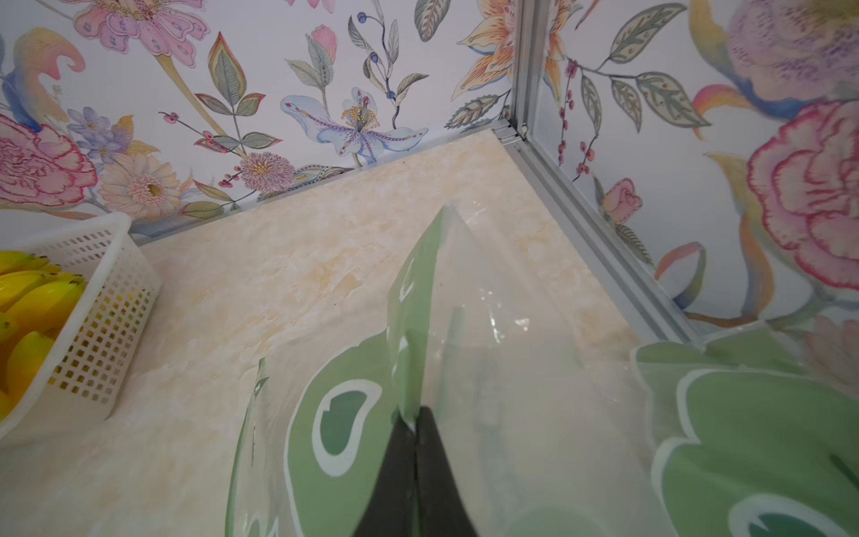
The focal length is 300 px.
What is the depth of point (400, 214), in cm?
45.6
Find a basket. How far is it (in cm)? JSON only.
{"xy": [70, 396], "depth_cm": 30.6}
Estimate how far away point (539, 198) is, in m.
0.42
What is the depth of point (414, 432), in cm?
8.1
